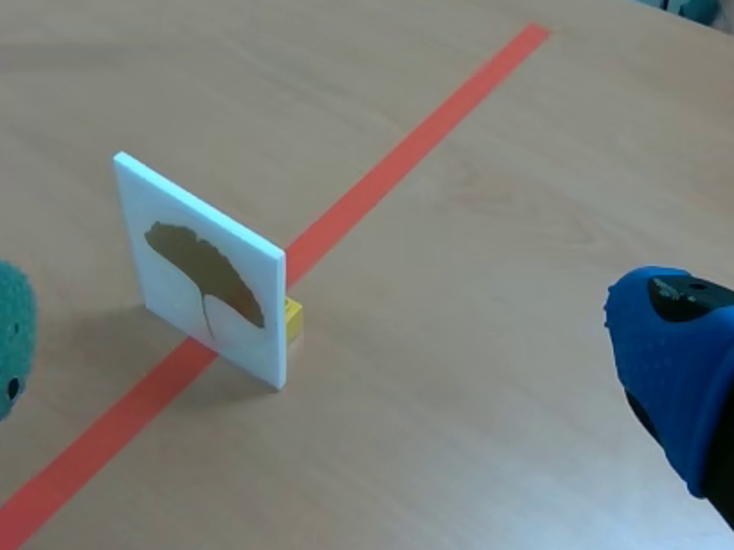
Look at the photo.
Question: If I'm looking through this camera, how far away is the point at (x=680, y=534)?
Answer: Around 30.6 cm.

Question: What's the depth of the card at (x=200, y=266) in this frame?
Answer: Looks like 31.2 cm.

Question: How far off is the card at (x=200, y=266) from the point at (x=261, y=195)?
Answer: About 12.6 cm, straight-line.

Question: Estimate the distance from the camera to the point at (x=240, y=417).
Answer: It's 33.6 cm away.

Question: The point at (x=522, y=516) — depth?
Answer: 31.0 cm from the camera.

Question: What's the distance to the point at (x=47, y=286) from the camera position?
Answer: 38.2 cm from the camera.

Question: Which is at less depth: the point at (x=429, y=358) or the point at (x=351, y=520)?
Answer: The point at (x=351, y=520) is closer.

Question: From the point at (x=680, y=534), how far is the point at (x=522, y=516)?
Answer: About 7.1 cm apart.

